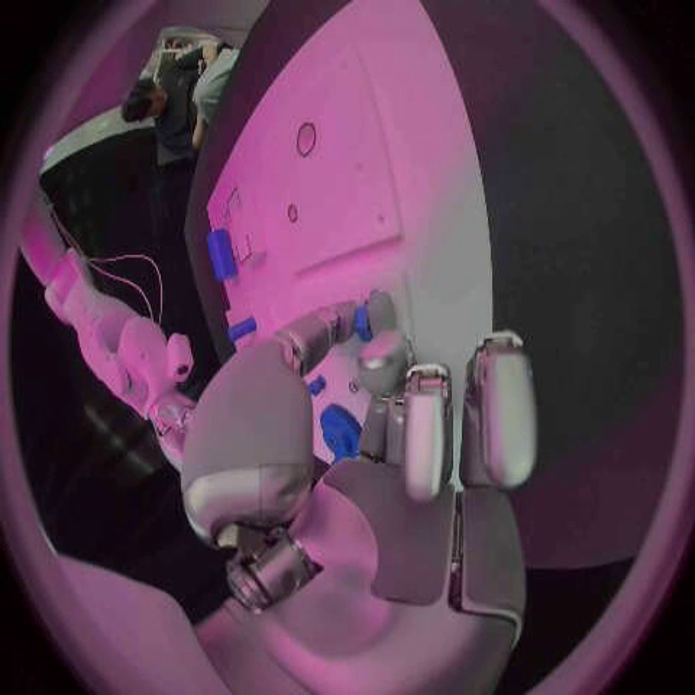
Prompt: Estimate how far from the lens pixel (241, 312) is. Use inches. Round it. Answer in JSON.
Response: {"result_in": 11}

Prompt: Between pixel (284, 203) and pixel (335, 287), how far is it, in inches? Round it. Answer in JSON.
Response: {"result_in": 3}

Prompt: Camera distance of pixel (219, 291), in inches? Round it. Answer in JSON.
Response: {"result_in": 14}

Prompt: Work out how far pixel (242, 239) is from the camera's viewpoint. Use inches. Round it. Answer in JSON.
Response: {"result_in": 7}

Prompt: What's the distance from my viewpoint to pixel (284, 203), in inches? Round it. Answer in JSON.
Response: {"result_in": 6}

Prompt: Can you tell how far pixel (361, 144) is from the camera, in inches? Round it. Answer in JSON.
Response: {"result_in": 4}

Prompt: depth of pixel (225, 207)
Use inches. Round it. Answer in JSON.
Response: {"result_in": 9}

